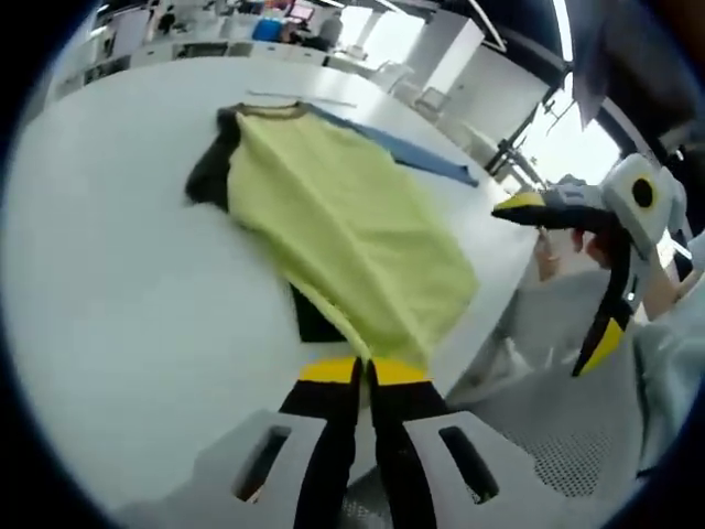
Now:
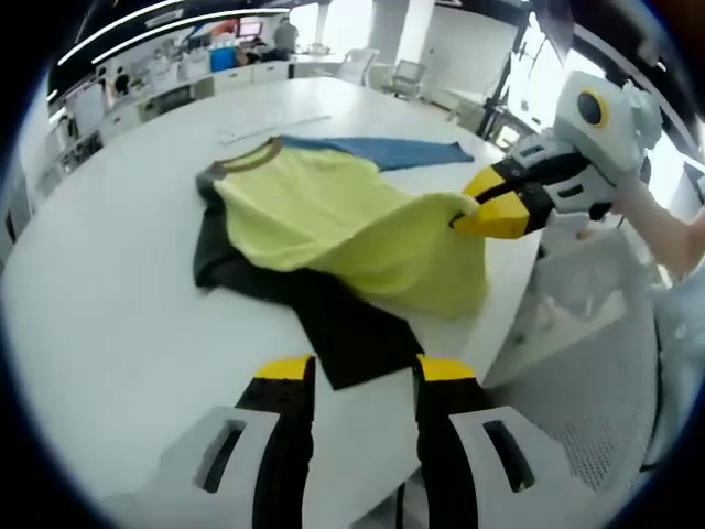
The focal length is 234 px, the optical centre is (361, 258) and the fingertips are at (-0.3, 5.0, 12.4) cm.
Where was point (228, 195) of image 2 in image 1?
[246, 129]
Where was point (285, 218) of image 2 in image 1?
[292, 165]
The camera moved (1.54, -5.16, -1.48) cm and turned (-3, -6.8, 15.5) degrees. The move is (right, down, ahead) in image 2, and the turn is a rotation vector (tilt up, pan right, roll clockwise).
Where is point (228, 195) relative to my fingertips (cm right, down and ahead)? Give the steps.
Same point in image 1: (246, 129)
Lens distortion: too large to triangulate
Depth by eye ≈ 24.2 cm
Right of the camera ≈ -16.1 cm
Down from the camera ≈ -7.6 cm
From the fingertips = (right, down, depth) - fingertips = (-16.1, -7.6, 24.2) - (-0.3, 5.0, 12.4) = (-15.8, -12.6, 11.8) cm
If I closed now, would that point be between the fingertips? no
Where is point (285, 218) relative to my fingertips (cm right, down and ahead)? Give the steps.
Same point in image 1: (292, 165)
Lens distortion: too large to triangulate
Depth by eye ≈ 26.8 cm
Right of the camera ≈ -9.1 cm
Down from the camera ≈ -4.8 cm
From the fingertips = (right, down, depth) - fingertips = (-9.1, -4.8, 26.8) - (-0.3, 5.0, 12.4) = (-8.8, -9.8, 14.4) cm
If I closed now, would that point be between the fingertips? no
